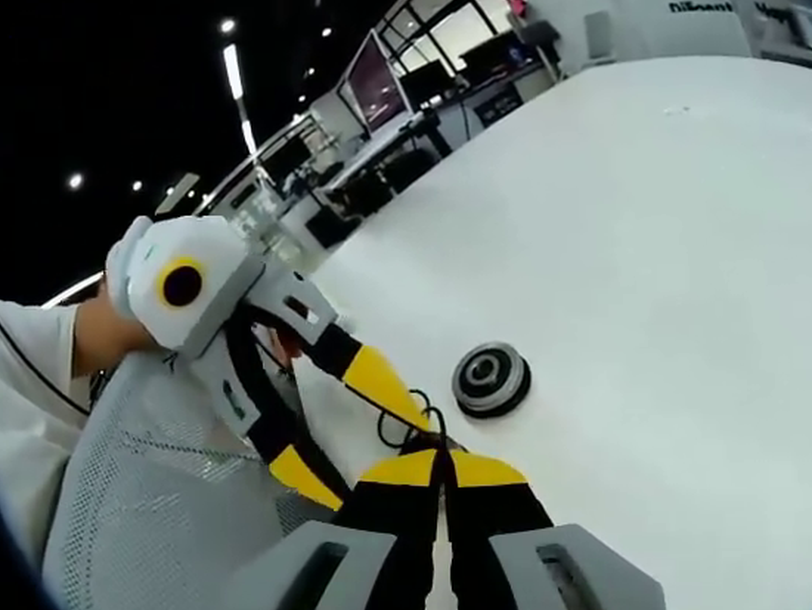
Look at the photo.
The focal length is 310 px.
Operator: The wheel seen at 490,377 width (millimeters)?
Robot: I'd put it at 43 millimeters.
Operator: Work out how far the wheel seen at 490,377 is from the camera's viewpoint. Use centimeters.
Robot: Approximately 15.7 centimeters.
